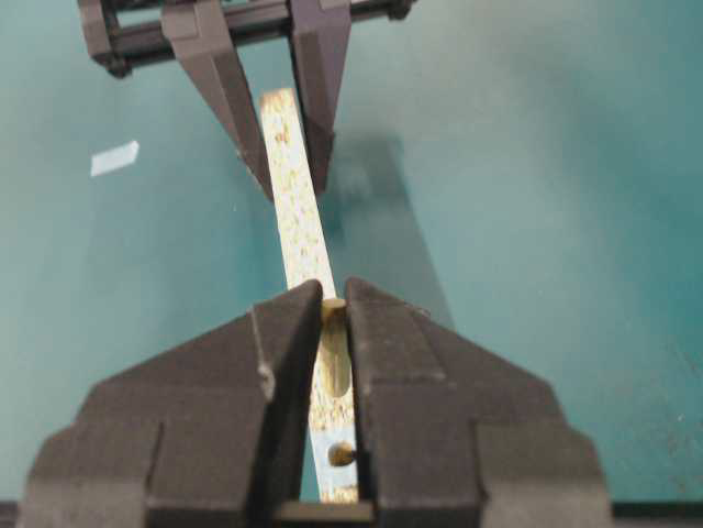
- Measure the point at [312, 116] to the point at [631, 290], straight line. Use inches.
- 5.9 in
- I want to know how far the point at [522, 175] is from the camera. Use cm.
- 34.3 cm
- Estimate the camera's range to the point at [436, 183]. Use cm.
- 34.9 cm
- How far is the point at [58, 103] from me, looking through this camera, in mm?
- 454 mm
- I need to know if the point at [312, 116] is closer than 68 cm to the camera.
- Yes
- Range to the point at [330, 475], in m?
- 0.196 m
